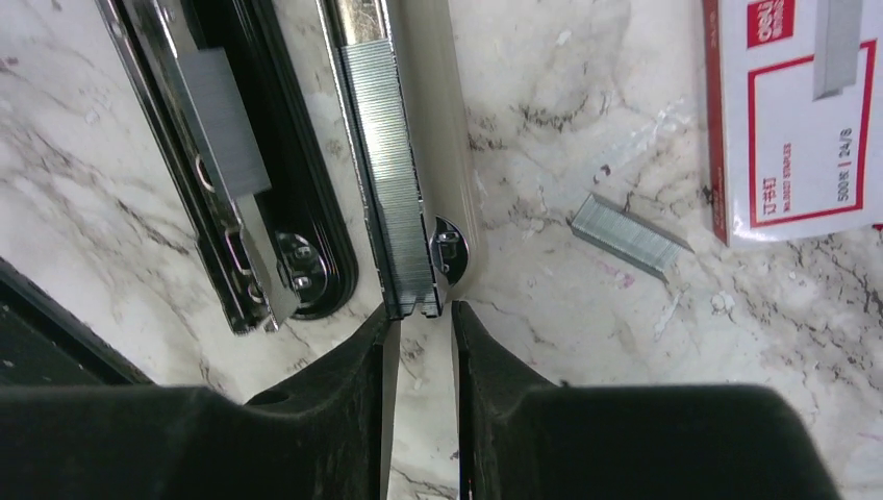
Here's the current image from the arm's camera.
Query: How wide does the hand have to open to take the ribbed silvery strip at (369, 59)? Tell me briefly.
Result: Something like 12 mm.
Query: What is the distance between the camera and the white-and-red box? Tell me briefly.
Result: Looks like 107 mm.
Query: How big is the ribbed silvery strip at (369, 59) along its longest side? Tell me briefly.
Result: 67 mm.
